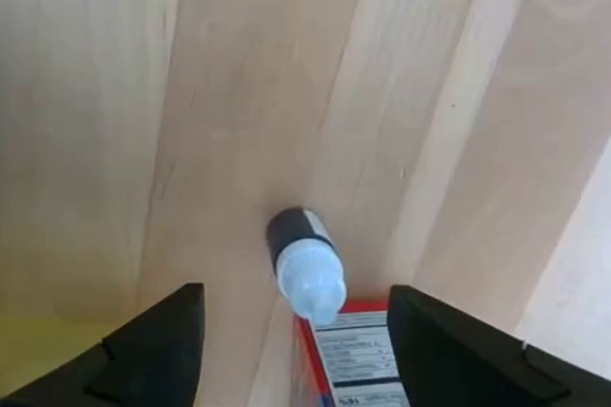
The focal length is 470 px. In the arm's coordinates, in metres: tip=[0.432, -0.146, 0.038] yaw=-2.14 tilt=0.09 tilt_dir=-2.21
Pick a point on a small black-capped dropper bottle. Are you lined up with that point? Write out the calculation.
Small black-capped dropper bottle: pixel (305, 263)
Where the gripper would land: (297, 288)
Offset right in the picture: about 0.002 m
Offset up in the picture: about 0.004 m
Picture right, in the arm's axes = (cos(yaw), sin(yaw)) = (cos(-2.14), sin(-2.14)) = (-0.539, -0.842)
Picture up, in the arm's axes = (-sin(yaw), cos(yaw)) = (0.842, -0.539)
Move = offset right * picture right + offset up * picture up = 0.002 * (-0.539, -0.842) + 0.004 * (0.842, -0.539) = (0.002, -0.004) m
New position = tip + move = (0.432, -0.146) + (0.002, -0.004) = (0.434, -0.150) m
Distance to move = sqrt(0.002^2 + (-0.004)^2) = 0.004 m
Lined up (within 0.02 m)? 0.004 < 0.02, so yes
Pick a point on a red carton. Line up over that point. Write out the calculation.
Red carton: pixel (367, 400)
Where the gripper would land: (297, 288)
Offset right in the picture: about 0.016 m
Offset up in the picture: about -0.027 m
Picture right, in the arm's axes = (cos(yaw), sin(yaw)) = (cos(-2.14), sin(-2.14)) = (-0.539, -0.842)
Picture up, in the arm's axes = (-sin(yaw), cos(yaw)) = (0.842, -0.539)
Move = offset right * picture right + offset up * picture up = 0.016 * (-0.539, -0.842) + (-0.027) * (0.842, -0.539) = (-0.031, 0.001) m
New position = tip + move = (0.432, -0.146) + (-0.031, 0.001) = (0.401, -0.145) m
Distance to move = sqrt((-0.031)^2 + 0.001^2) = 0.031 m
Lined up to begin with (within 0.02 m)? 0.031 >= 0.02, so no
